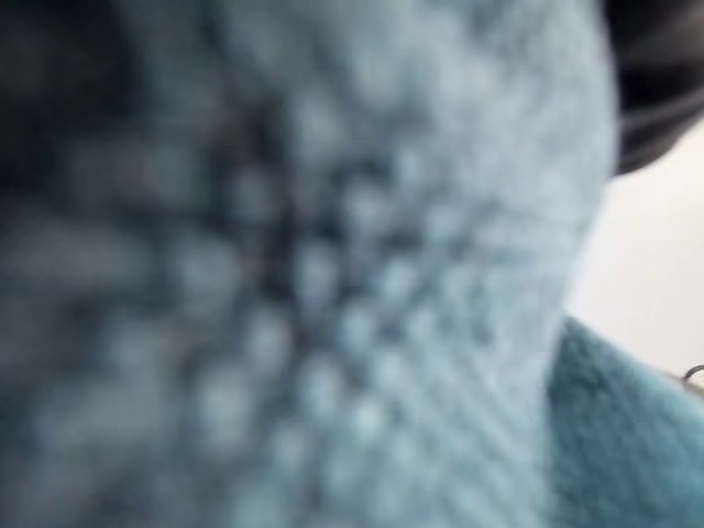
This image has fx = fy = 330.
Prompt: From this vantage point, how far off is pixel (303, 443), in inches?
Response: I'd estimate 3 in.

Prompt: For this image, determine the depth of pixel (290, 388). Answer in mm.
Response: 65 mm, roughly.

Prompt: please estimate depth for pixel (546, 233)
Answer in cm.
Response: About 8 cm.

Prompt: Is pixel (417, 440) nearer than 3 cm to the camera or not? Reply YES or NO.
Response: NO

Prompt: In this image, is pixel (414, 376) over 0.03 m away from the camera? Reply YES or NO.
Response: YES

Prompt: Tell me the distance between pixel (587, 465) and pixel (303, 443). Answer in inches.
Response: Around 2 in.

